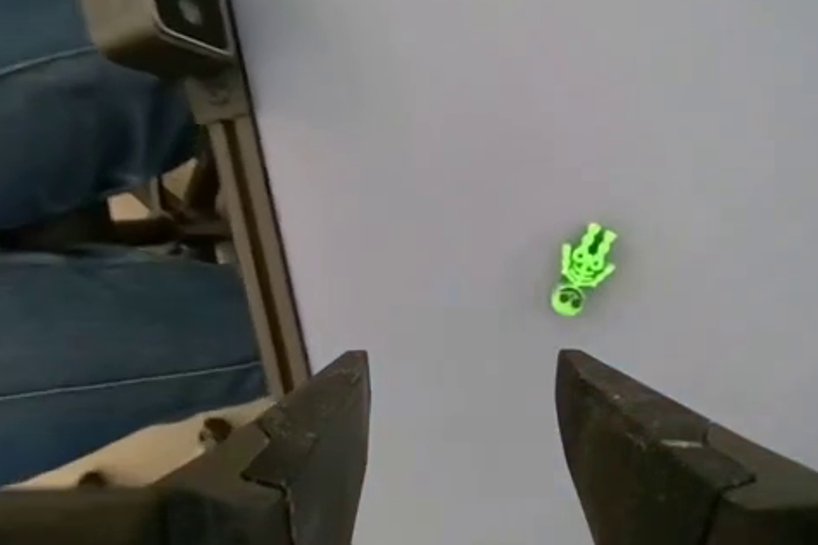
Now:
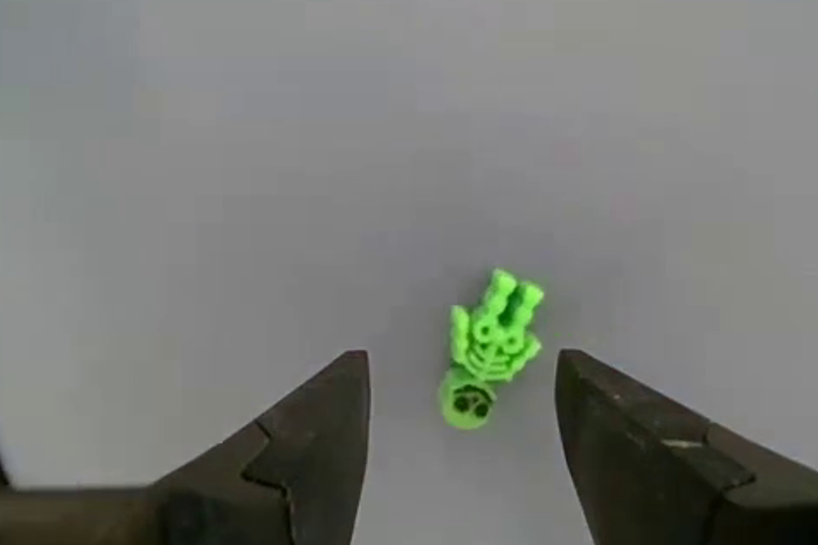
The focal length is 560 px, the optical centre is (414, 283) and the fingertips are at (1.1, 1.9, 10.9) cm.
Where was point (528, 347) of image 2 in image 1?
[606, 267]
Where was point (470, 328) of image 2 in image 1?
[571, 254]
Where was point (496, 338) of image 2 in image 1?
[586, 261]
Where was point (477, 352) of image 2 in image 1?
[574, 268]
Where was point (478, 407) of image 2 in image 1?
[574, 301]
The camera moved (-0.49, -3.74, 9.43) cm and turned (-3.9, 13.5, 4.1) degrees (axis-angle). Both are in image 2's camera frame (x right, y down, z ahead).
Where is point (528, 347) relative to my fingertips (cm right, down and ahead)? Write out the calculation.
Same point in image 1: (606, 267)
Lens distortion: small
Corrected for the turn = (606, 267) rotated by (3.9, -13.5, -4.1) degrees = (465, 222)
Parallax in y = 222 - 347 = -125 px
Pixels from centre = 222 - 283 = -61 px
Depth = (focal length * move down - pixels from centre * move ahead) / parallax = (560 * (-3.74) - (-61) * 9.43) / (-125) = (-2094.4 - (-575.23)) / (-125) = -1519.17 / (-125) = 12.2 cm
Right of the camera = (x - centre x) * depth / focal length = (528 - 414) * 12.2 / 560 = 2.5 cm
Down from the camera = (y - centre y) * depth / focal length = (347 - 283) * 12.2 / 560 = 1.4 cm
Offset = (right, down, depth) - fingertips = (2.5, 1.4, 12.2) - (1.1, 1.9, 10.9) = (1.4, -0.5, 1.3) cm
Would the fingertips close on that exact spot? maybe
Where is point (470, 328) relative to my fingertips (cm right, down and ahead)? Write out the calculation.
Same point in image 1: (571, 254)
Lens distortion: small
Corrected for the turn = (571, 254) rotated by (3.9, -13.5, -4.1) degrees = (432, 211)
Parallax in y = 211 - 328 = -117 px
Pixels from centre = 211 - 283 = -72 px
Depth = (focal length * move down - pixels from centre * move ahead) / parallax = (560 * (-3.74) - (-72) * 9.43) / (-117) = (-2094.4 - (-678.96)) / (-117) = -1415.44 / (-117) = 12.1 cm
Right of the camera = (x - centre x) * depth / focal length = (470 - 414) * 12.1 / 560 = 1.2 cm
Down from the camera = (y - centre y) * depth / focal length = (328 - 283) * 12.1 / 560 = 1.0 cm
Offset = (right, down, depth) - fingertips = (1.2, 1.0, 12.1) - (1.1, 1.9, 10.9) = (0.1, -0.9, 1.2) cm
Would the fingertips close on that exact spot? maybe
